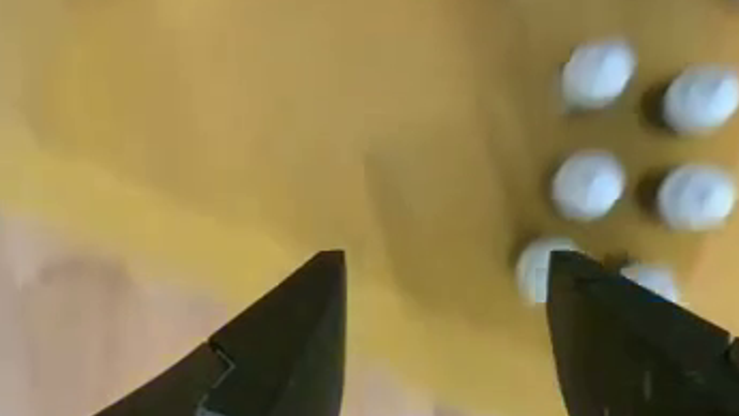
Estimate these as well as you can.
The camera is separated from the point at [630, 97] by 227 millimeters.
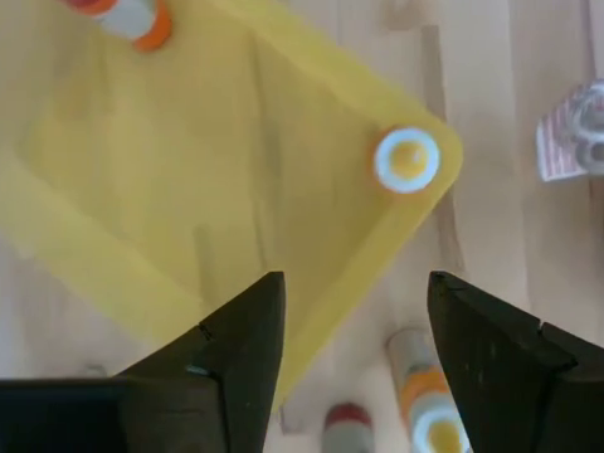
The camera is separated from the point at [525, 430] by 67 millimeters.
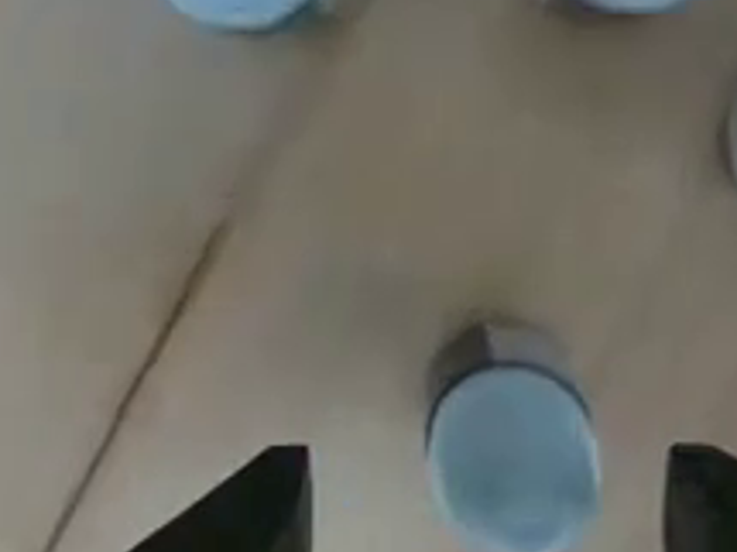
The camera is separated from the point at [653, 39] by 139 millimeters.
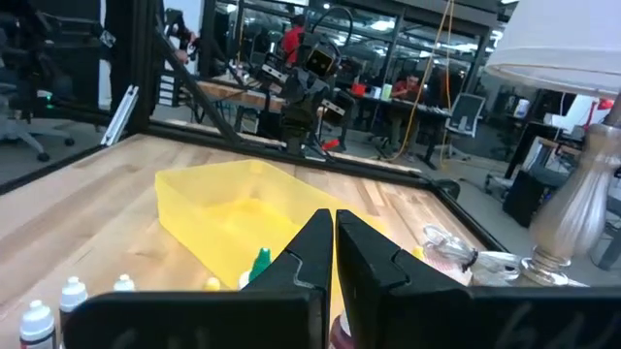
The camera is separated from the point at [216, 266] by 340 millimeters.
